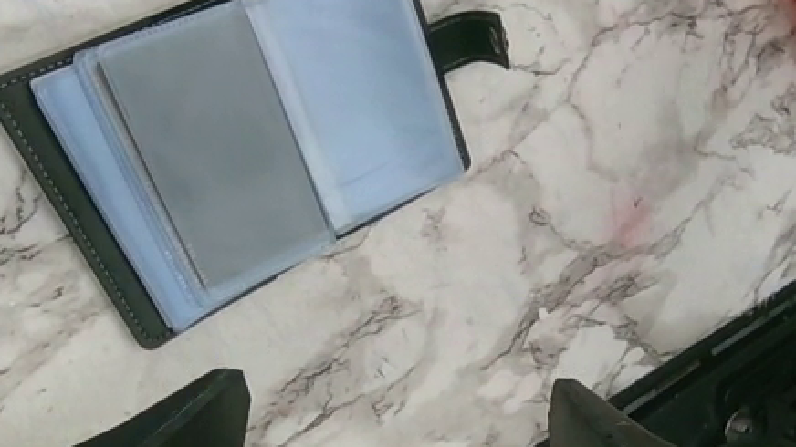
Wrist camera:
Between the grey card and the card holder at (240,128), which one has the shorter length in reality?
the grey card
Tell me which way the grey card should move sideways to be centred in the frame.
right
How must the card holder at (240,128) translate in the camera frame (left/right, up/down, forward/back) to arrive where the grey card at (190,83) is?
left 14 millimeters, then up 13 millimeters, then back 13 millimeters
